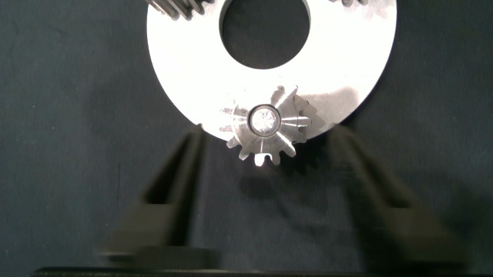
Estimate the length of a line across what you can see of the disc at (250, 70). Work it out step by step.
True size ≈ 13.4 cm
Edge pixels: (155, 70), (383, 70)
Size in the image = 383 - 155 = 228 px
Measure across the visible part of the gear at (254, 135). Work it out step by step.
True size ≈ 3.6 cm
Edge pixels: (229, 147), (300, 115)
Size in the image = √((300 - 229)² + (147 - 115)²) = 78 px
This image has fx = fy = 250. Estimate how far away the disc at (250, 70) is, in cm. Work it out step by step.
Depth = focal length · true size / size in the image = 250 · 13.4 / 228 = 14.7 cm
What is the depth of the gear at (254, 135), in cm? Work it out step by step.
Depth = focal length · true size / size in the image = 250 · 3.6 / 78 = 11.5 cm
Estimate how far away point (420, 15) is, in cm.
13.7
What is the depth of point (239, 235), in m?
0.16
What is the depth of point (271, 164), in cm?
15.3
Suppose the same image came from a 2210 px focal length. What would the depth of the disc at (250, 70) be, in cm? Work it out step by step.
Depth = focal length · true size / size in the image = 2210 · 13.4 / 228 = 129.9 cm
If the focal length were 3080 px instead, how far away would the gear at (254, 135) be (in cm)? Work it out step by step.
Depth = focal length · true size / size in the image = 3080 · 3.6 / 78 = 142.2 cm
